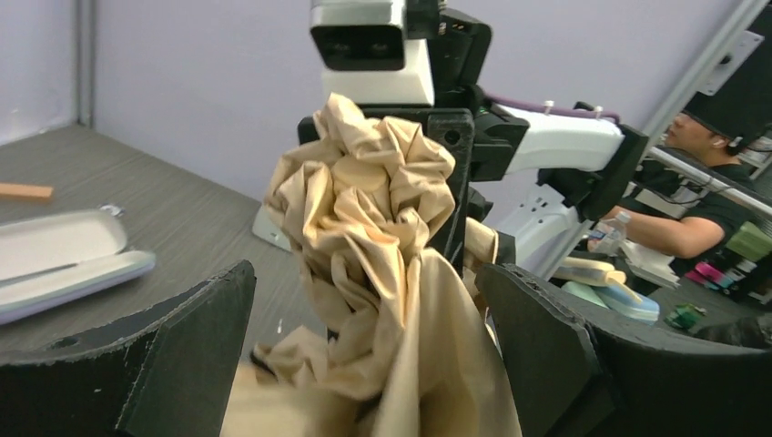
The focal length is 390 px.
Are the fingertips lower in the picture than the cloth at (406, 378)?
no
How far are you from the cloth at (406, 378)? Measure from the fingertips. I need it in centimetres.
4.6 centimetres
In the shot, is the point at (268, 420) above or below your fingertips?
below
